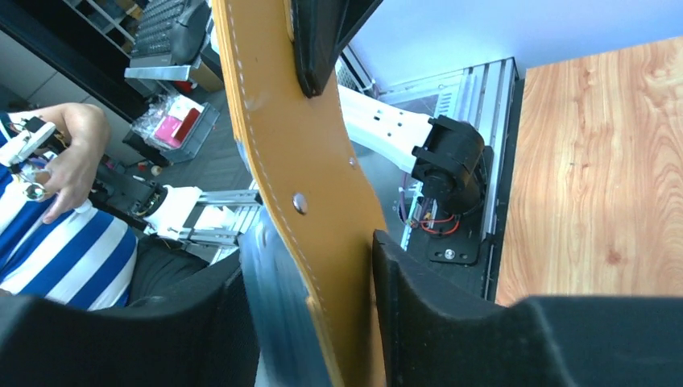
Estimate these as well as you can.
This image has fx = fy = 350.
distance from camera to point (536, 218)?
Depth: 44.7 cm.

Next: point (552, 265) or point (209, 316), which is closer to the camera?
Point (209, 316) is closer to the camera.

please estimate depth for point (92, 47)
It's about 369.0 cm away.

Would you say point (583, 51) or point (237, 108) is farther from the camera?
Looks like point (583, 51).

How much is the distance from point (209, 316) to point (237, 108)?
roughly 5.0 cm

